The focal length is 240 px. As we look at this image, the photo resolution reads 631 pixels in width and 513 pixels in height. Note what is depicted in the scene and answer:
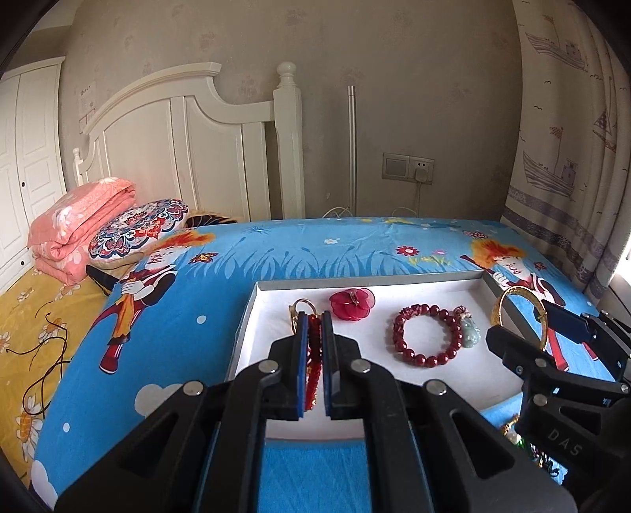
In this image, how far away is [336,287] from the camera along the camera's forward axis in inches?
10.44

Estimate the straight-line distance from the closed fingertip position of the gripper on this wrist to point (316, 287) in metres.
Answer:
0.134

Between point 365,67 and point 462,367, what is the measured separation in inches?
31.39

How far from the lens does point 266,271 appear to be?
335 millimetres

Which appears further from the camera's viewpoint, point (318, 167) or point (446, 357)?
point (318, 167)

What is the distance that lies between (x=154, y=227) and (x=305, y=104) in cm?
58.7

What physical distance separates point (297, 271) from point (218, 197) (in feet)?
2.171

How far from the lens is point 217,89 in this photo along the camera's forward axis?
2.203 ft

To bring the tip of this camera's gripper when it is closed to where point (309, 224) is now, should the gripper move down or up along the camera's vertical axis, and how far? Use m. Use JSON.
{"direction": "up", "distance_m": 0.100}

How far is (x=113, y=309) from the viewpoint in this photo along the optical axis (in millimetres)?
254

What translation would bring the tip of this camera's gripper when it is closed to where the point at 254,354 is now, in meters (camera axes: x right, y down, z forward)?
(-0.055, 0.053, 0.078)

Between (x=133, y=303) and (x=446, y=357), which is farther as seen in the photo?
(x=133, y=303)

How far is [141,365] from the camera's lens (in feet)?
0.621

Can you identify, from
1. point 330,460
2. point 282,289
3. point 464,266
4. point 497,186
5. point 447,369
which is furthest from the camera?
point 497,186

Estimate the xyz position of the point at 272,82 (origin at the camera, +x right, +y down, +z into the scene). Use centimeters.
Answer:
(-13.9, -58.6, 64.0)

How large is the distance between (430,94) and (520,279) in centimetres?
61.8

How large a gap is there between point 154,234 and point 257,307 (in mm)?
475

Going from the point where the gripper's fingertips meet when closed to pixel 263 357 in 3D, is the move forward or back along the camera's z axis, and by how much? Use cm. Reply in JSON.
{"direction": "forward", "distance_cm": 7.6}

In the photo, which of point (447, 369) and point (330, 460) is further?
point (447, 369)

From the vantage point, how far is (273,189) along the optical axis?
2.629 feet

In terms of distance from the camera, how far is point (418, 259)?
13.73 inches

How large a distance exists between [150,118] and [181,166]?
28.9 centimetres

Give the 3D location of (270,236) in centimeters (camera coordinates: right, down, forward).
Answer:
(-7.6, -4.0, 41.2)

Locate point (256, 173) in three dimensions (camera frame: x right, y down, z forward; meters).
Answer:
(-0.196, -0.291, 0.773)

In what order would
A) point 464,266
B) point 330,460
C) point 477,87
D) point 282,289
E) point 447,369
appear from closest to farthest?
point 330,460
point 447,369
point 282,289
point 464,266
point 477,87

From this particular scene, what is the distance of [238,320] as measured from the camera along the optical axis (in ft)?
0.830

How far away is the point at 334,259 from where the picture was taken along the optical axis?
1.175 feet
